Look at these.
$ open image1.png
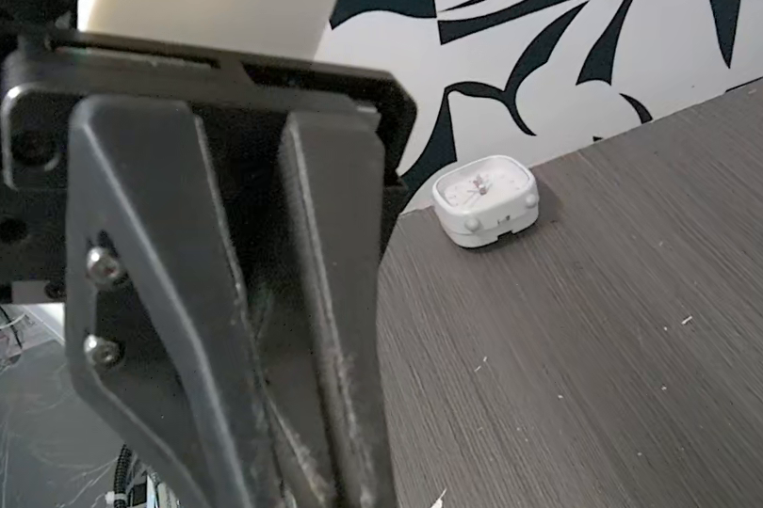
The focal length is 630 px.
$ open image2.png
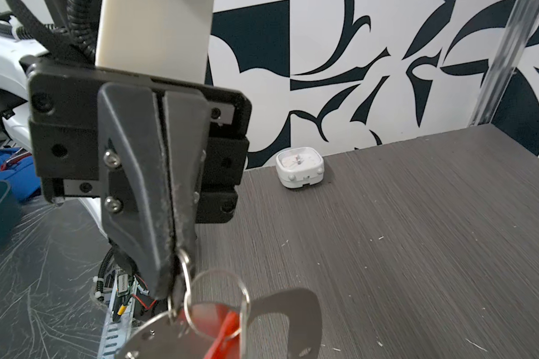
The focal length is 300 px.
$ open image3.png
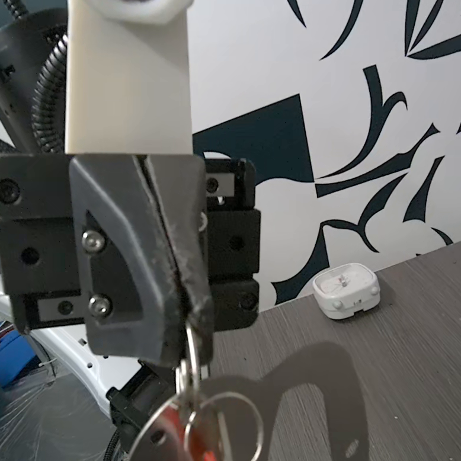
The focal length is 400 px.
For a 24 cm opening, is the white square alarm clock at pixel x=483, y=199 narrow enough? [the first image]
Yes
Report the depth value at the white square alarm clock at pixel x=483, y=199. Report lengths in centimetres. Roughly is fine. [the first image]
About 61 cm
